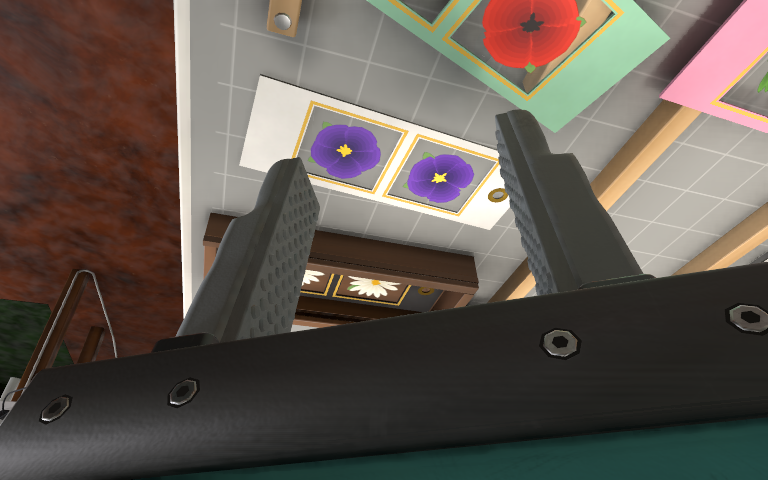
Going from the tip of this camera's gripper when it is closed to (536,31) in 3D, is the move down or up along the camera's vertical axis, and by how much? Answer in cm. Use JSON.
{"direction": "up", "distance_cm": 4.8}

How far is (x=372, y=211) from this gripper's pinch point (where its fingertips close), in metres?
0.104

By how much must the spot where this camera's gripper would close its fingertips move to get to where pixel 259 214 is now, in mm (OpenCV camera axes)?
(-38, 17, -25)

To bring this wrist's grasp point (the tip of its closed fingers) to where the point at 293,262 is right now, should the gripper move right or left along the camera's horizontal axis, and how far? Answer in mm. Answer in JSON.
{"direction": "left", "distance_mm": 29}

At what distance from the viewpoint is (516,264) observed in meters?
0.294

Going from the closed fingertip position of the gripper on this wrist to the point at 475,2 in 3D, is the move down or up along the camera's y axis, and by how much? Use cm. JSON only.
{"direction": "up", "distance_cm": 5.3}

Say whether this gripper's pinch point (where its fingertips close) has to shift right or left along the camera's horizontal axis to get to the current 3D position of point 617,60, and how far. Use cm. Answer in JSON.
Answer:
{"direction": "right", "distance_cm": 7.9}

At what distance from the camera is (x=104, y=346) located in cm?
204.1

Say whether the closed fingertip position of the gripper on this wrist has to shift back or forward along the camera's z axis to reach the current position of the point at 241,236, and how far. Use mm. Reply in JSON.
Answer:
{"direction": "back", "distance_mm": 31}

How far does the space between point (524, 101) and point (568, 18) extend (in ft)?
0.109

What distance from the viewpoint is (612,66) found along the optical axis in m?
0.177

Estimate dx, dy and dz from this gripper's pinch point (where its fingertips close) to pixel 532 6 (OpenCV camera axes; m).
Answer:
(0.043, -0.053, 0.009)

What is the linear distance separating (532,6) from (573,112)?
5.0 centimetres

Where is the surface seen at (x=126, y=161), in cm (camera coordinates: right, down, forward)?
(-66.9, -20.4, 126.0)

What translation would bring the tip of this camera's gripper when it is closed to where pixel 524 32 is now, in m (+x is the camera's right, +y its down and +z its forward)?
(0.043, -0.048, 0.016)

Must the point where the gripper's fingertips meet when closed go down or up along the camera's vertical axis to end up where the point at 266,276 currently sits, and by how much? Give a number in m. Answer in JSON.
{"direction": "down", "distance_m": 0.032}

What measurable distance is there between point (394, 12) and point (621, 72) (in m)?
0.087

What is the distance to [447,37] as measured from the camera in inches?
6.55

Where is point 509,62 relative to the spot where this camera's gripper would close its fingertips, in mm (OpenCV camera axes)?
(40, -40, 24)

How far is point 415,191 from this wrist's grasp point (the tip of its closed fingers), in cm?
9.2
